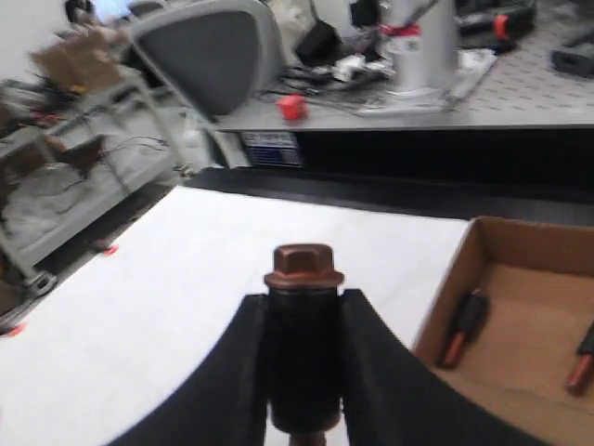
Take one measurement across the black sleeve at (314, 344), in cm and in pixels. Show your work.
True span ~ 1.7 cm
Edges: (268, 344), (340, 344)
Span in pixels = 340 - 268 = 72 px
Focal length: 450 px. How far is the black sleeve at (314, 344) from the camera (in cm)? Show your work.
Distance = focal length * true span / span in pixels = 450 * 1.7 / 72 = 10.6 cm
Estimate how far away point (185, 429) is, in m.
0.069
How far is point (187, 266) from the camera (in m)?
0.536
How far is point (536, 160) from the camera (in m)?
0.488
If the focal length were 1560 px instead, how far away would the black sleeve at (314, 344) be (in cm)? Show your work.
Distance = focal length * true span / span in pixels = 1560 * 1.7 / 72 = 36.8 cm
